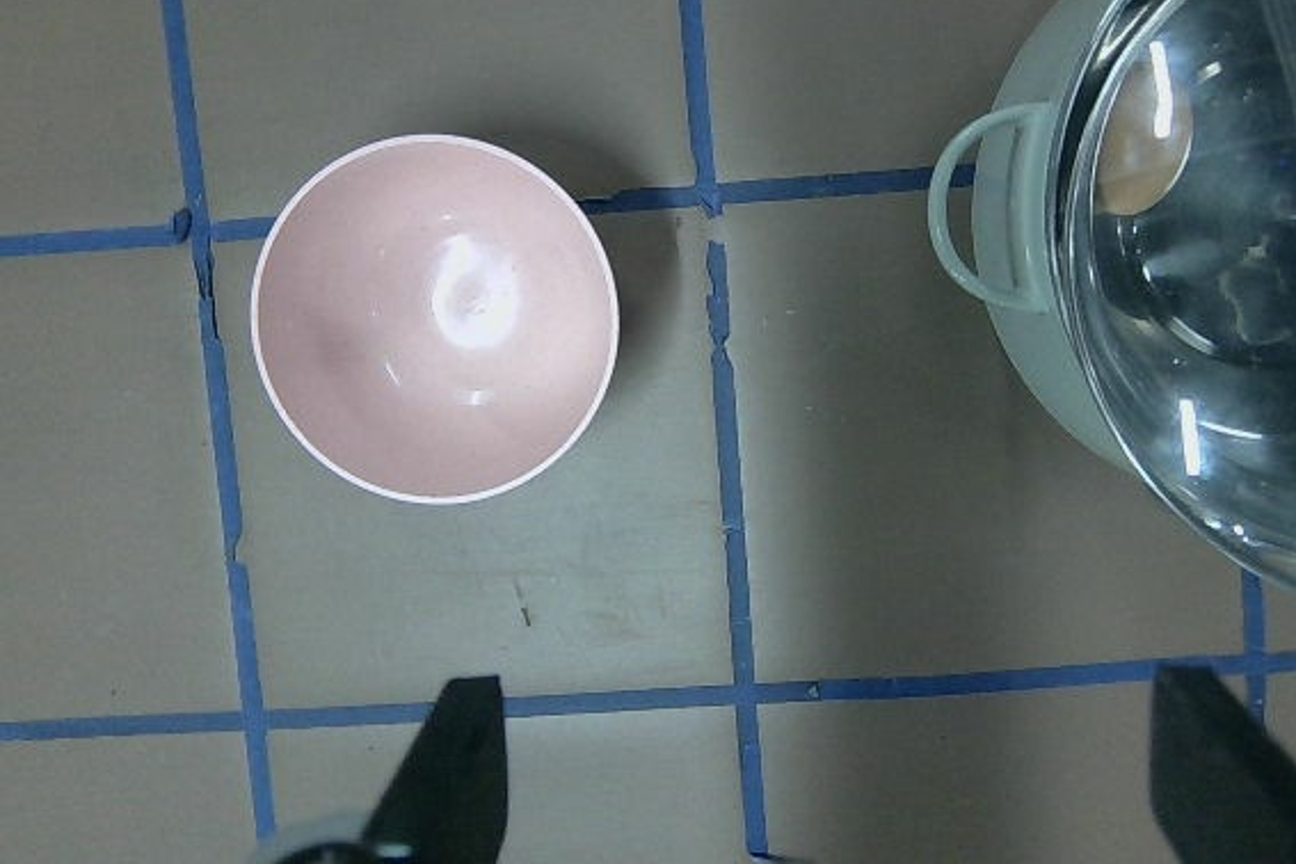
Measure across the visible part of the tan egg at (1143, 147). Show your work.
Real span ≈ 5.7 cm
Edge pixels: (1122, 213), (1167, 77)
Apparent span = √((1167 - 1122)² + (213 - 77)²) = 143 px
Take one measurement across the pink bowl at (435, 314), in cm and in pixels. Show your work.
Real span ≈ 14.7 cm
Edge pixels: (435, 136), (435, 501)
Apparent span = 501 - 136 = 365 px
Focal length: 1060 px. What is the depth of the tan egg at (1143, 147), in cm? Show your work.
Distance from the camera = focal length × real span / apparent span = 1060 × 5.7 / 143 = 42.3 cm
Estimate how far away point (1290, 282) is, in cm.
44.2
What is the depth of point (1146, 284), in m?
0.440
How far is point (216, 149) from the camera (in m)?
0.491
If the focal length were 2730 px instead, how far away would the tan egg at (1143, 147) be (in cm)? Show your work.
Distance from the camera = focal length × real span / apparent span = 2730 × 5.7 / 143 = 108.8 cm
